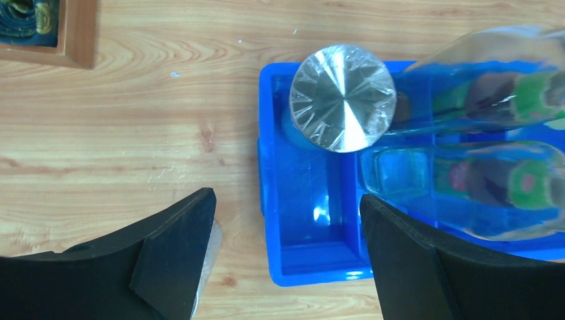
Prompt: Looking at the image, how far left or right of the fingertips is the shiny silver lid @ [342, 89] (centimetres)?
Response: Relative to the jaws, the side-to-side position of the shiny silver lid @ [342, 89] is 3.4 centimetres right.

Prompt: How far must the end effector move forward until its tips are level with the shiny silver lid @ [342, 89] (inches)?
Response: The shiny silver lid @ [342, 89] lies ahead of the gripper tips, along the gripper axis, by 2.8 inches.

